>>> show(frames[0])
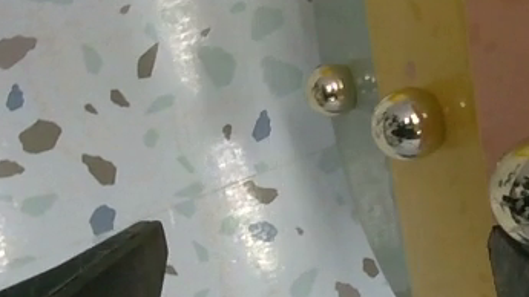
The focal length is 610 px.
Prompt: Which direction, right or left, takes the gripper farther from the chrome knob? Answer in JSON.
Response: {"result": "left"}

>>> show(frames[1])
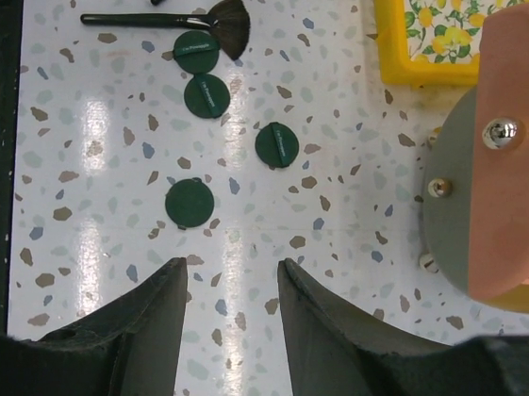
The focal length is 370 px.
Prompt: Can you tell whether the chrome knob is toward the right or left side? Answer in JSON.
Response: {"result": "right"}

